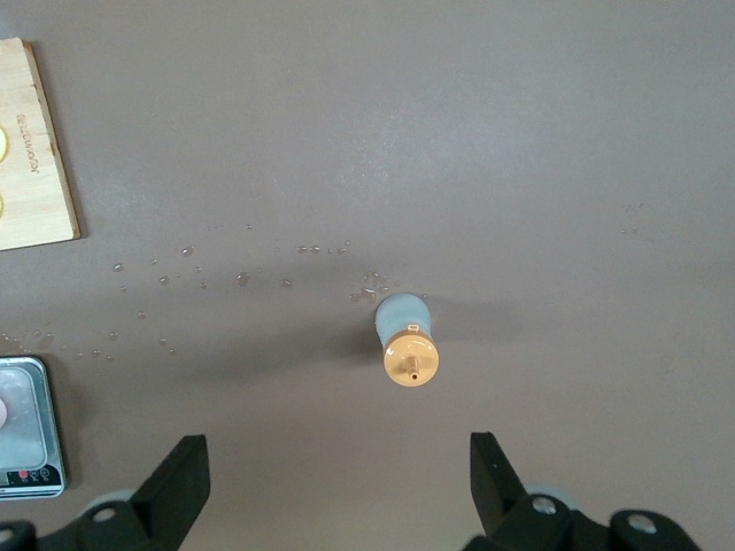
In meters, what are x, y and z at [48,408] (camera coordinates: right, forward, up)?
(-0.429, 0.588, -0.175)

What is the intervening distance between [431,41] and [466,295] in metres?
0.314

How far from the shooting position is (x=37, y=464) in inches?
23.27

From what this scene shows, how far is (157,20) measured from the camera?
0.527 m

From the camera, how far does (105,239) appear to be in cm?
57.4

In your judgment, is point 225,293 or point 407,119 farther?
point 225,293

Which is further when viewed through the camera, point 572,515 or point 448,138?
point 448,138

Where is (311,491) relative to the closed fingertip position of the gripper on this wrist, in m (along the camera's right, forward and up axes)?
(-0.073, 0.467, -0.247)

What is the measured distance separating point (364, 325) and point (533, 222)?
0.832 feet

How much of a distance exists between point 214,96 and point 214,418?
1.391 ft

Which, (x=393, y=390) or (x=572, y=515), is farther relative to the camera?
(x=393, y=390)

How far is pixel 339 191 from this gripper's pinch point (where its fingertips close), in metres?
0.430

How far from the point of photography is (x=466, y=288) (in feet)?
1.895

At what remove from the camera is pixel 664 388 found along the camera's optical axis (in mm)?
595

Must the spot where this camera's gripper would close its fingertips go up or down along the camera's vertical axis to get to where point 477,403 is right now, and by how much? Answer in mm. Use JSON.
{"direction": "down", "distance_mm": 112}

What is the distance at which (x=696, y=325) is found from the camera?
579 millimetres

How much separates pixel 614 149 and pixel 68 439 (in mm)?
828

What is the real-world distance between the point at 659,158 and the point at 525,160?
0.166 meters

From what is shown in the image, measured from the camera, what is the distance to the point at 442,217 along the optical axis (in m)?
0.562

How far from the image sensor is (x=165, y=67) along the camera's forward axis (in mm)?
536

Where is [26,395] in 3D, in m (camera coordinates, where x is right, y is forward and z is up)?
(-0.448, 0.574, -0.154)

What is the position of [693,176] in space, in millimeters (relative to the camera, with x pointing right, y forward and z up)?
(401, 546, 126)

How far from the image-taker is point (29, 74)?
0.525 metres

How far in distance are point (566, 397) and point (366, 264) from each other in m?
0.326

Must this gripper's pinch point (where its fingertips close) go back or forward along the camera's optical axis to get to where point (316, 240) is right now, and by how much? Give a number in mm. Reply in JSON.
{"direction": "forward", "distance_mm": 406}
